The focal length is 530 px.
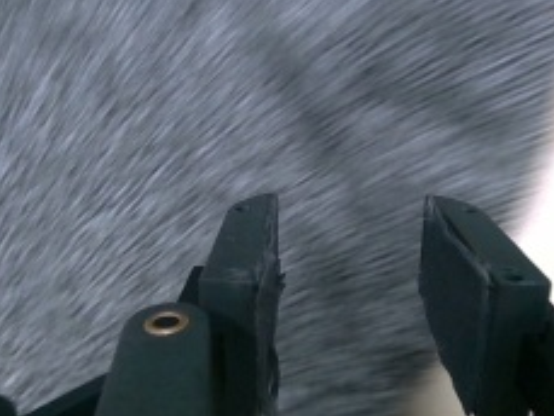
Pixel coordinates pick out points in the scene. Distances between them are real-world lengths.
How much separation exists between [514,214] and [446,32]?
5.2cm

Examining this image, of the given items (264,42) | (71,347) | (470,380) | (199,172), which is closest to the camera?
(470,380)

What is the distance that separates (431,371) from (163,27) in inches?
4.61

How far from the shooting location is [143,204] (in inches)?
4.80

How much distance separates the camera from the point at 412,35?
140 millimetres

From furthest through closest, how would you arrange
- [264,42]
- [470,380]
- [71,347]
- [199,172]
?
[264,42], [199,172], [71,347], [470,380]

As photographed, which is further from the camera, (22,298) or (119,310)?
(22,298)

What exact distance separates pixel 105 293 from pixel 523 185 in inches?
4.00

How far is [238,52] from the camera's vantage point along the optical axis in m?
0.145

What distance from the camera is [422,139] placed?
123mm

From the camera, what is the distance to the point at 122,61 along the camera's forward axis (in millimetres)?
147

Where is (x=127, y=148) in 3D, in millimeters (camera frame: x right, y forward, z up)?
(-37, 132, 15)

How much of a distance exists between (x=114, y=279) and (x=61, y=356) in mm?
18

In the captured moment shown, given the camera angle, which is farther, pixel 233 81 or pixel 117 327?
pixel 233 81

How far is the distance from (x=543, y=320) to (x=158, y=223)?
80 mm

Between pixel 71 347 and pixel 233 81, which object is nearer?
pixel 71 347

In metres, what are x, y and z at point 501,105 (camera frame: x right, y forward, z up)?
(0.056, 0.128, 0.026)

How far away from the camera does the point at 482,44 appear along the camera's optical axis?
0.447ft

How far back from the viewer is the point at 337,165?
0.399 ft

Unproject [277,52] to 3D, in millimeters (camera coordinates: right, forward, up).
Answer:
(0, 143, 43)

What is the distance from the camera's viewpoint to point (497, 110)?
0.126m

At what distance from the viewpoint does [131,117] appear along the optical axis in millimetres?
137

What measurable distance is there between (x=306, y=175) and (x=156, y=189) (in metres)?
0.035
